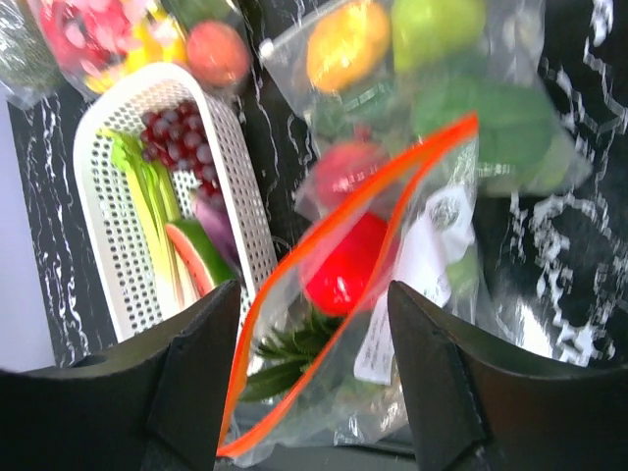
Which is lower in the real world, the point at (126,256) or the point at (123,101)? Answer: The point at (126,256) is lower.
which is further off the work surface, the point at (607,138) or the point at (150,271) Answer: The point at (150,271) is higher.
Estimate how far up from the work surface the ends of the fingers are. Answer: The drop is 25.0 cm.
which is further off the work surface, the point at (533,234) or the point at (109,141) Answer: It's the point at (109,141).
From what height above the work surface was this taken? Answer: It's 37.7 cm up.
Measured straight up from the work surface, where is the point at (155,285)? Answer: Its height is 4.6 cm.
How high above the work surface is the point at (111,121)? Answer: Its height is 6.8 cm.
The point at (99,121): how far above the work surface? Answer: It's 7.8 cm up.
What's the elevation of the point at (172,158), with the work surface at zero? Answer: Its height is 6.7 cm.
